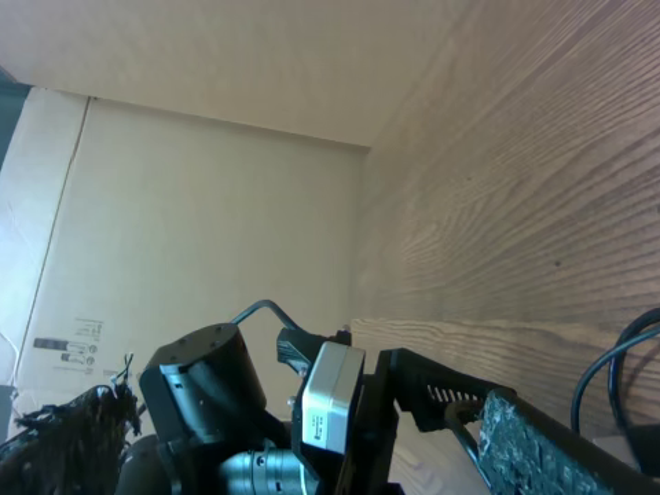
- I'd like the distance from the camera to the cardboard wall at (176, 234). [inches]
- ~38.4 inches
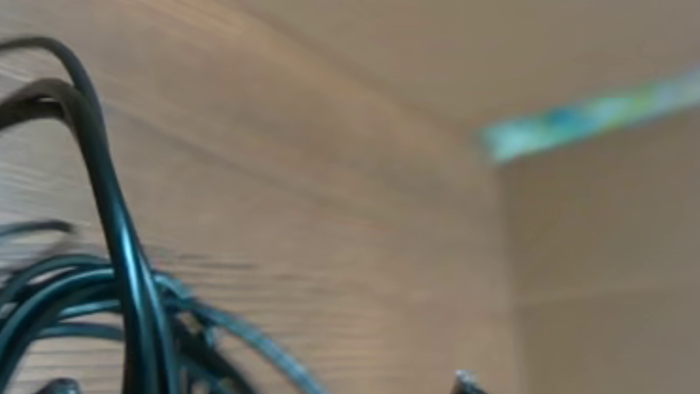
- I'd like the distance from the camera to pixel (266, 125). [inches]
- ~22.8 inches
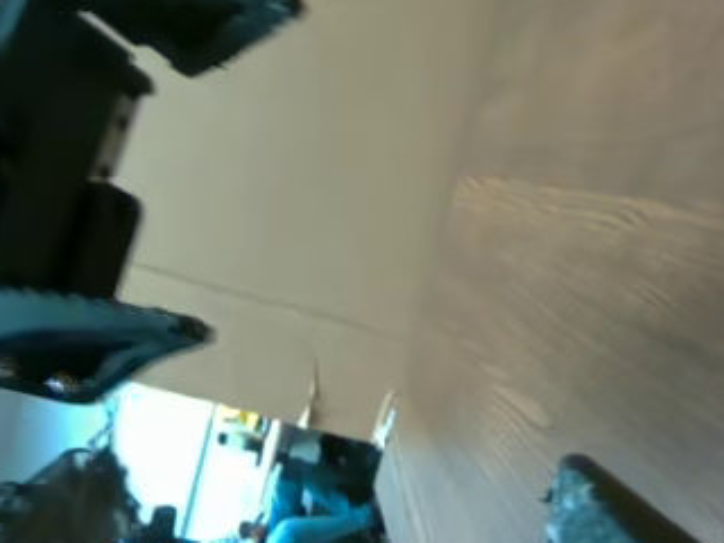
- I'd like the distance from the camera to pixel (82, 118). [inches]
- ~9.3 inches
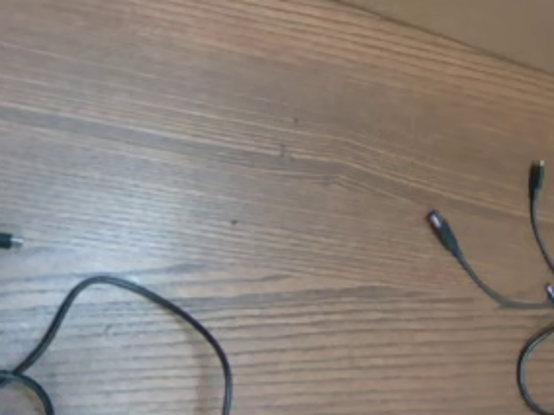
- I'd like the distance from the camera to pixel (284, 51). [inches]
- ~21.7 inches
